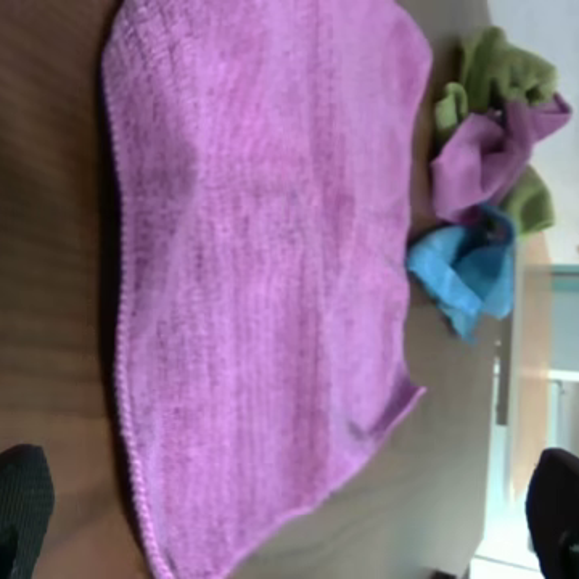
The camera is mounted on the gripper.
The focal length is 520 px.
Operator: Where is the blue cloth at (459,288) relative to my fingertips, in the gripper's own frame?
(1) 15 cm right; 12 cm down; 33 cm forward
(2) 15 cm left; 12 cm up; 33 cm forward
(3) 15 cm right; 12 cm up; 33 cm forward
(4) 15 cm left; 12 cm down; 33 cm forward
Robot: 1
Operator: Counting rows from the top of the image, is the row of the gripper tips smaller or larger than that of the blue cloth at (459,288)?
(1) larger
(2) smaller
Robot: 1
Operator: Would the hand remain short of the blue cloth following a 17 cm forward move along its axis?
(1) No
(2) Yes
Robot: 2
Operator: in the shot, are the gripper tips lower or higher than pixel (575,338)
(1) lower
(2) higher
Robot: 1
